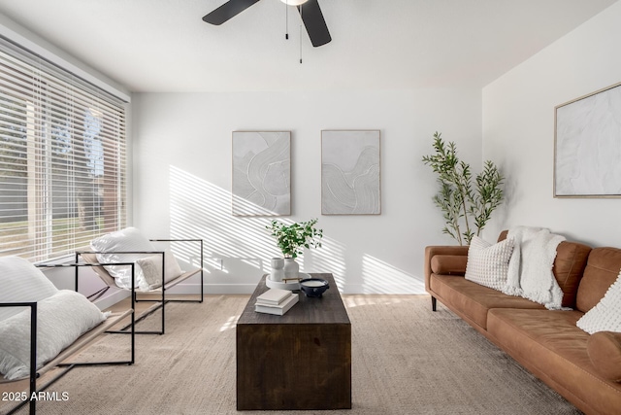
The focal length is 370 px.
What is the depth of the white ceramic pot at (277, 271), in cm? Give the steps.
Edge pixels: (277, 257), (276, 281)
Physical size: about 18.5 cm
Size in the image = sqrt((277 - 276)^2 + (281 - 257)^2) = 24 px
Distance from the camera = focal length * physical size / size in the image = 370 * 18.5 / 24 = 285.2 cm
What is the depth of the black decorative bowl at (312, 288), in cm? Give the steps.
Edge pixels: (300, 287), (329, 287)
Physical size: about 19.9 cm
Size in the image = 329 - 300 = 29 px
Distance from the camera = focal length * physical size / size in the image = 370 * 19.9 / 29 = 253.9 cm
